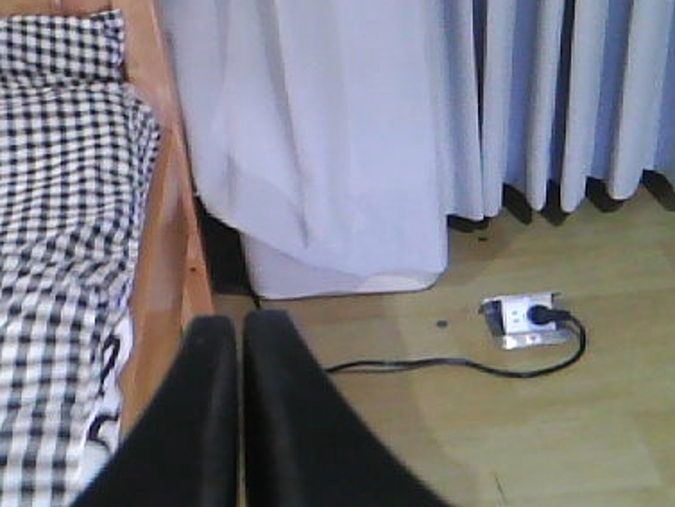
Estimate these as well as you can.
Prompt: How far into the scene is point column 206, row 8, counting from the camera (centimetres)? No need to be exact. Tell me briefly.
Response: Relative to the camera, point column 206, row 8 sits at a depth of 131 centimetres.

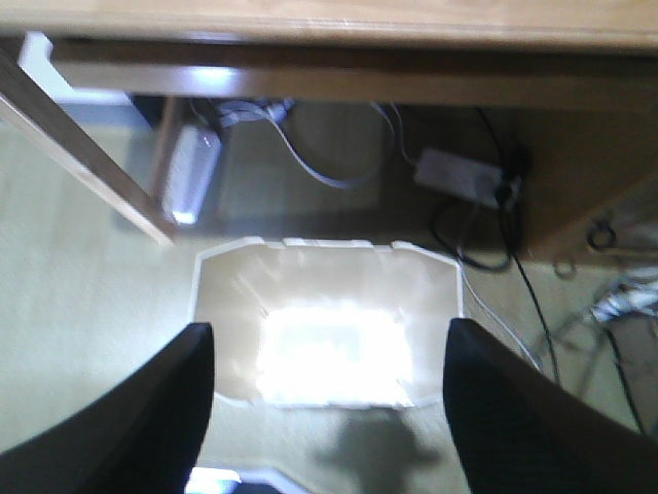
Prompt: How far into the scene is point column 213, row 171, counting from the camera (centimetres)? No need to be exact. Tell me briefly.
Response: Relative to the camera, point column 213, row 171 sits at a depth of 116 centimetres.

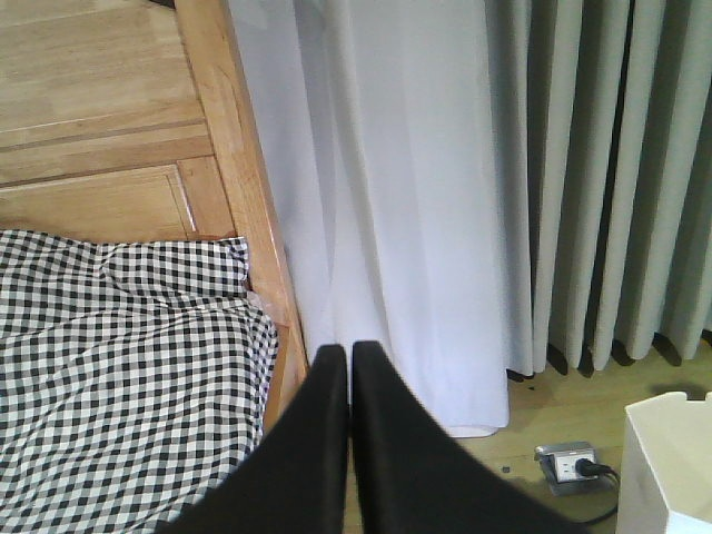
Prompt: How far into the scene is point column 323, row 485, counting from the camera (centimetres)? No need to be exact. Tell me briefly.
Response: Relative to the camera, point column 323, row 485 sits at a depth of 7 centimetres.

